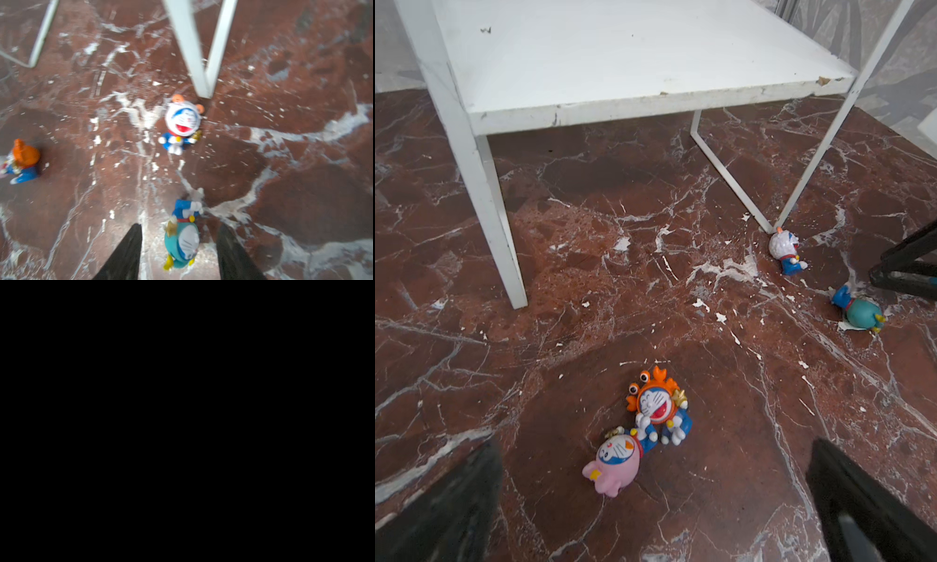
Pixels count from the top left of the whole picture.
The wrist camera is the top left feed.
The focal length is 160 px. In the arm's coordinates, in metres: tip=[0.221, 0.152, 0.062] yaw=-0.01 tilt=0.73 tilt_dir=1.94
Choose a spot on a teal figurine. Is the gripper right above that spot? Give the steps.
Teal figurine: pixel (181, 242)
Spot straight below the gripper: (191, 213)
Error right in the picture ≈ -0.004 m
Error up in the picture ≈ -0.016 m
Picture right, in the arm's axes = (cos(yaw), sin(yaw)) = (cos(-0.01), sin(-0.01)) = (1.000, -0.010)
Picture up, in the arm's axes = (-sin(yaw), cos(yaw)) = (0.010, 1.000)
Move = error right * picture right + error up * picture up = -0.004 * (1.000, -0.010) + (-0.016) * (0.010, 1.000) = (-0.004, -0.016) m
New position = tip + move = (0.221, 0.152) + (-0.004, -0.016) = (0.217, 0.136) m
Length of the move = sqrt((-0.004)^2 + (-0.016)^2) = 0.016 m
Lined up (within 0.02 m)? 0.016 < 0.02, so yes
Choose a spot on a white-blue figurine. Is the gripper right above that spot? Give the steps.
White-blue figurine: pixel (182, 121)
Spot straight below the gripper: (191, 213)
Error right in the picture ≈ -0.001 m
Error up in the picture ≈ 0.071 m
Picture right, in the arm's axes = (cos(yaw), sin(yaw)) = (cos(-0.01), sin(-0.01)) = (1.000, -0.010)
Picture up, in the arm's axes = (-sin(yaw), cos(yaw)) = (0.010, 1.000)
Move = error right * picture right + error up * picture up = -0.001 * (1.000, -0.010) + 0.071 * (0.010, 1.000) = (0.000, 0.071) m
New position = tip + move = (0.221, 0.152) + (0.000, 0.071) = (0.221, 0.223) m
Length of the move = sqrt(0.000^2 + 0.071^2) = 0.071 m
Lined up (within 0.02 m)? 0.071 >= 0.02, so no
